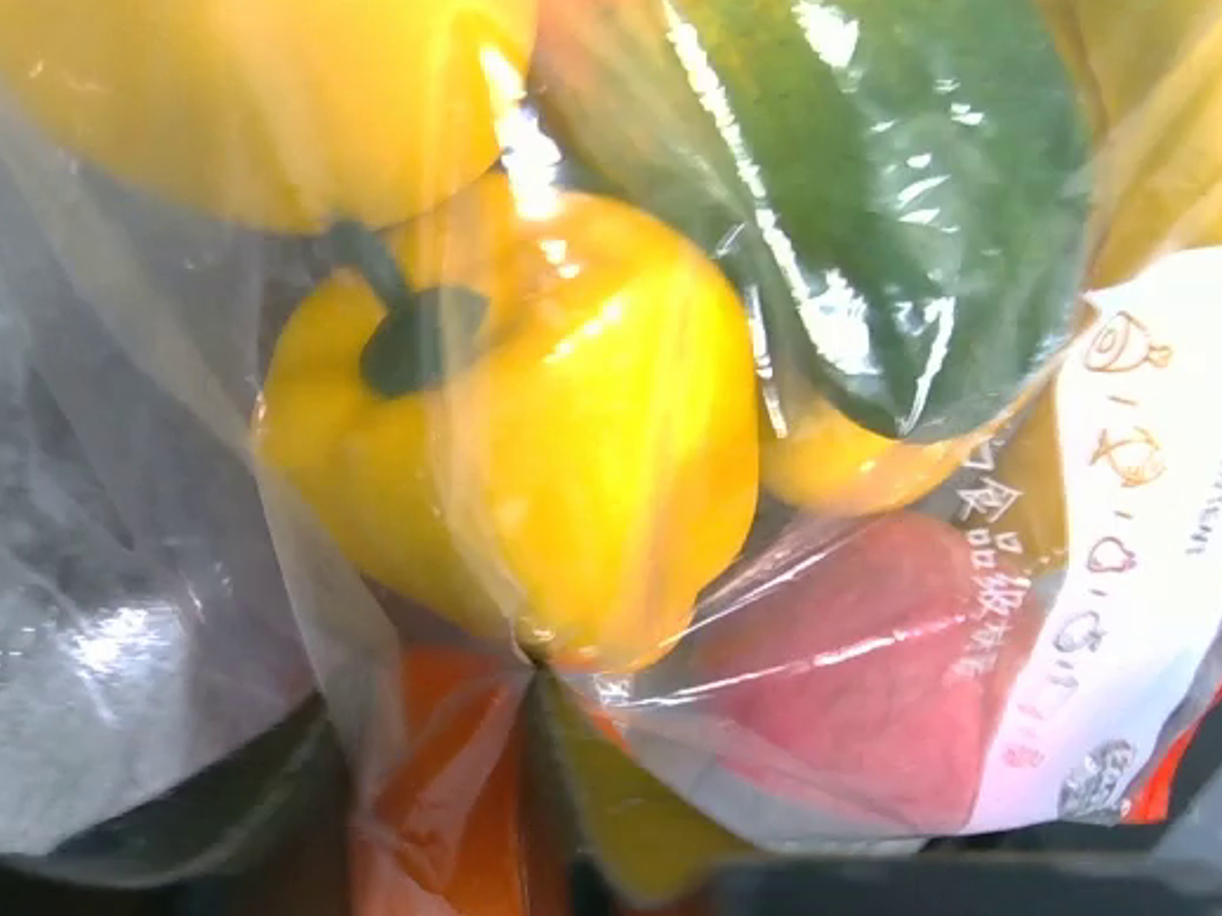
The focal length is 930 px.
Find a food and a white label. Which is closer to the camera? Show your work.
Food: at (523, 441), depth ≈ 12.0 cm
White label: at (1152, 382), depth ≈ 15.6 cm
Depths: 12.0 < 15.6
Closer: food
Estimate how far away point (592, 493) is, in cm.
12.2
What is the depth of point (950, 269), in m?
0.14
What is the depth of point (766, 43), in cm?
13.4
